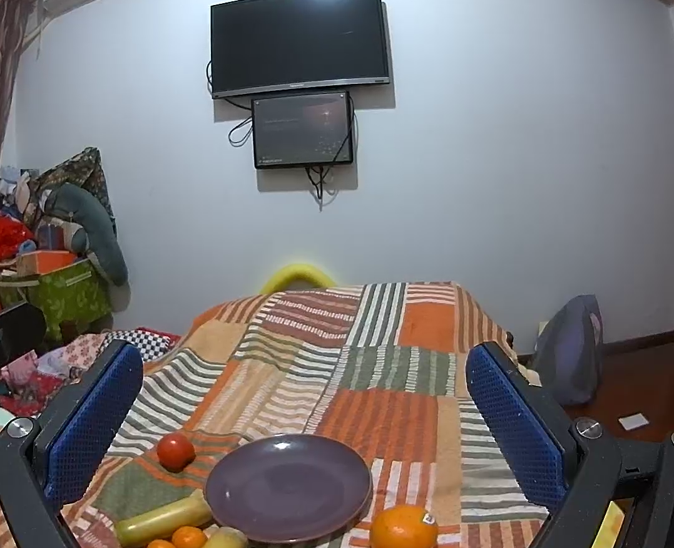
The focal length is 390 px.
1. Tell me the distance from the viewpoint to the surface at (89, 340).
The surface at (89, 340) sits about 108.5 centimeters away.
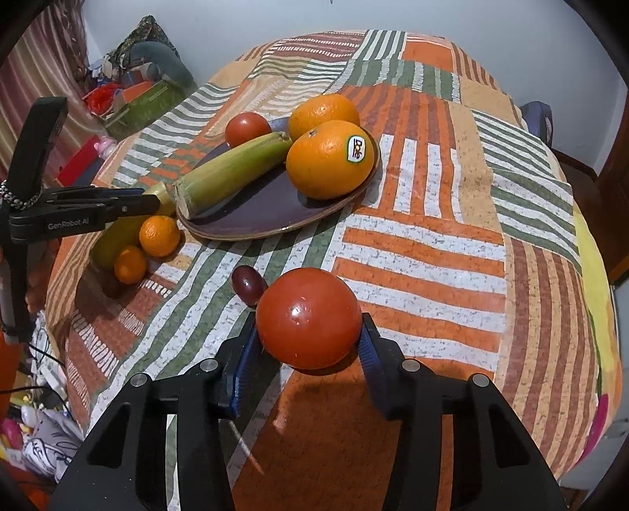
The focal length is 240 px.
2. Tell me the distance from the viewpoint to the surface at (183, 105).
The surface at (183, 105) sits about 34.9 centimeters away.
